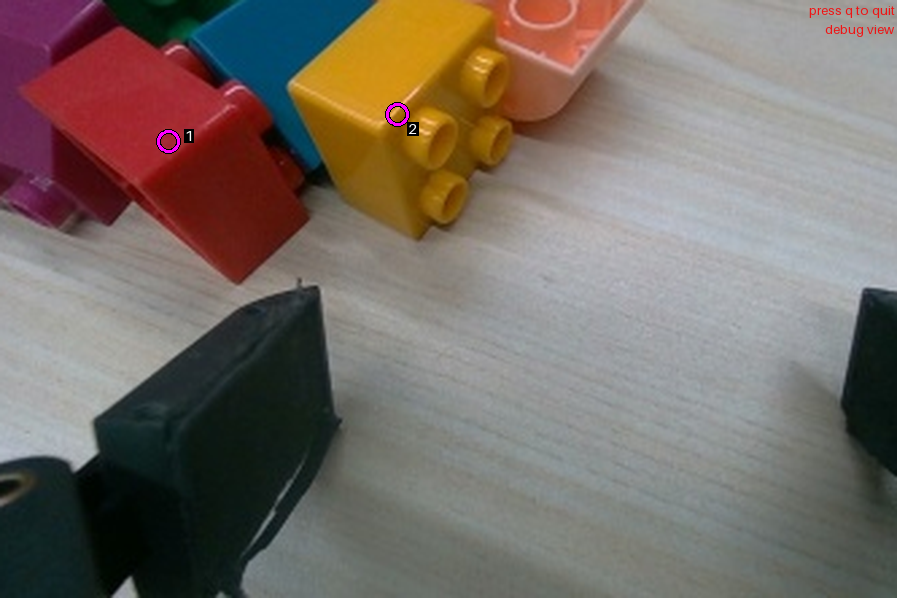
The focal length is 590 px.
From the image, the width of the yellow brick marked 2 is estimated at 0.040 meters.
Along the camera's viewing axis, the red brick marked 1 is 0.087 meters out.
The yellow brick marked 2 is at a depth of 0.088 meters.
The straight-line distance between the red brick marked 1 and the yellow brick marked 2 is 0.034 meters.
